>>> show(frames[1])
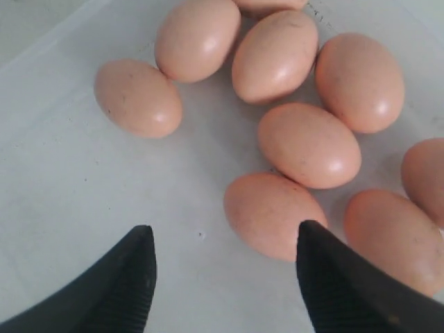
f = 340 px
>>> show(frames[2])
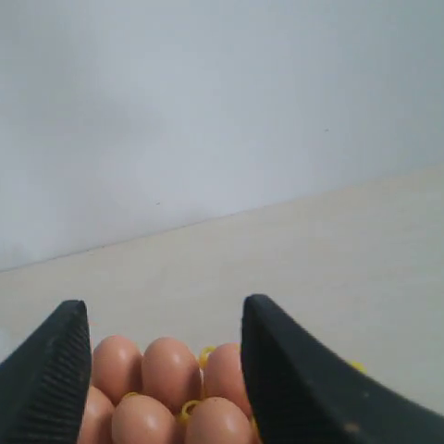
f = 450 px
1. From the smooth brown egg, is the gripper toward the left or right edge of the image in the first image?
left
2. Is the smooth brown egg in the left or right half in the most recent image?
left
